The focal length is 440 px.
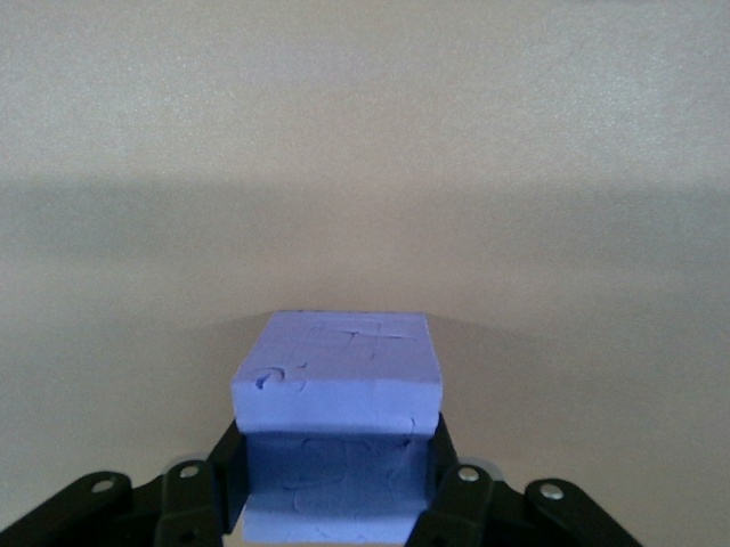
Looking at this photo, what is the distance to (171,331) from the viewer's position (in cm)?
18.7

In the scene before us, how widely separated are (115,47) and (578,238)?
18.6 centimetres

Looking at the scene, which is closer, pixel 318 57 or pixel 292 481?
pixel 292 481

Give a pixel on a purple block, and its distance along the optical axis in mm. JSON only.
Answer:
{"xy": [338, 365], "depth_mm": 132}

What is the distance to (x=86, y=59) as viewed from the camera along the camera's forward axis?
0.161m

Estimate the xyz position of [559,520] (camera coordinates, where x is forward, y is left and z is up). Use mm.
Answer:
(96, -42, -53)

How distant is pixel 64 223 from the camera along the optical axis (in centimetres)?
17.7

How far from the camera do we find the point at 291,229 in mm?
174

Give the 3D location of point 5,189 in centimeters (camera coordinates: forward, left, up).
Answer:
(17.4, 14.4, 3.5)

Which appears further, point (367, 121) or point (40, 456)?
point (40, 456)

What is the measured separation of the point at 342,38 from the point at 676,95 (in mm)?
120

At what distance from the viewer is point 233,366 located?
7.47 inches

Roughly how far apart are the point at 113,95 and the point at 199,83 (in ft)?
0.109

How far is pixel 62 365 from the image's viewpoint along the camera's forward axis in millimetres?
193

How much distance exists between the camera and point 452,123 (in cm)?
16.1

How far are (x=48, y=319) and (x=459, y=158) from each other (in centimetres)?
18.3

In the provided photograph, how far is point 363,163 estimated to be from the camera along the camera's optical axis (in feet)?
0.545

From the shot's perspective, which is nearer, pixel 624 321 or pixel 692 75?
pixel 692 75
